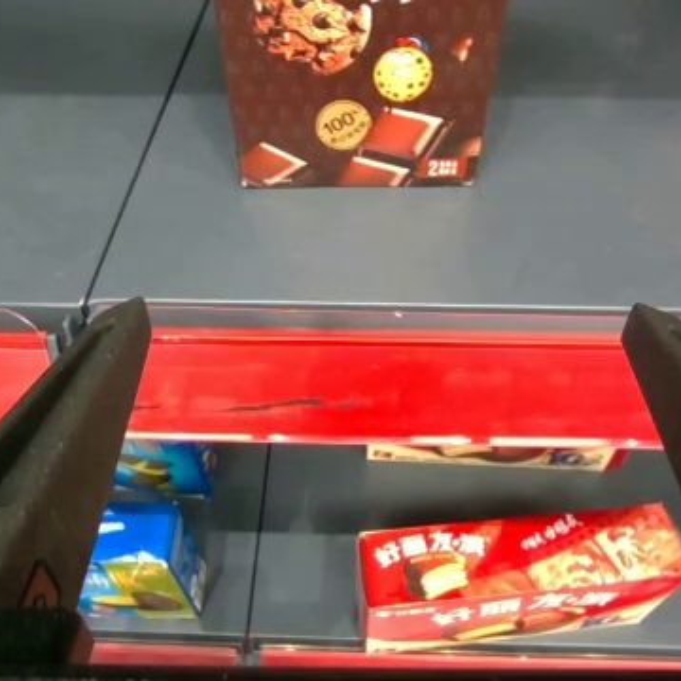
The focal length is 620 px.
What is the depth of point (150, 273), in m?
0.22
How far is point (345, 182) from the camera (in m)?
0.24
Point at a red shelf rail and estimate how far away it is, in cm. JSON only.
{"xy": [350, 360], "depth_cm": 20.9}
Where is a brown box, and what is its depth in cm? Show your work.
Pixel: (360, 86)
Edges: (229, 94), (490, 94)
Span in pixels = 490 - 229 = 261 px
Actual span: about 9.2 cm
Distance = focal length * actual span / span in pixels = 620 * 9.2 / 261 = 21.9 cm
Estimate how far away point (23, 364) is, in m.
0.22
